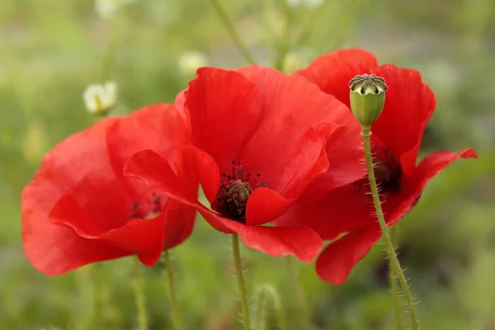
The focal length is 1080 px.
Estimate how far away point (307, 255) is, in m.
0.31
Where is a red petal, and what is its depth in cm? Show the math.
Pixel: (271, 238)
Endpoints: (200, 212), (319, 250)
Size in pixels = √((319 - 200)² + (250 - 212)²) = 125 px
Physical size ≈ 3.7 cm
Distance = focal length × physical size / size in pixels = 1080 × 3.7 / 125 = 32.0 cm
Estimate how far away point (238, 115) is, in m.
0.36
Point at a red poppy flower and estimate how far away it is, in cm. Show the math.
Pixel: (256, 153)
Endpoints: (134, 155), (355, 158)
Size in pixels = √((355 - 134)² + (158 - 155)²) = 221 px
Physical size ≈ 7.1 cm
Distance = focal length × physical size / size in pixels = 1080 × 7.1 / 221 = 34.7 cm
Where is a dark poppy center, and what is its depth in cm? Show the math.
Pixel: (236, 192)
Endpoints: (226, 217), (244, 169)
Size in pixels = √((244 - 226)² + (217 - 169)²) = 51 px
Physical size ≈ 1.7 cm
Distance = focal length × physical size / size in pixels = 1080 × 1.7 / 51 = 36.0 cm
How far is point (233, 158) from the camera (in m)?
0.37
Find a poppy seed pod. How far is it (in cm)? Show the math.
Pixel: (367, 97)
Endpoints: (365, 125), (368, 75)
Size in pixels = √((368 - 365)² + (125 - 75)²) = 50 px
Physical size ≈ 1.4 cm
Distance = focal length × physical size / size in pixels = 1080 × 1.4 / 50 = 30.2 cm
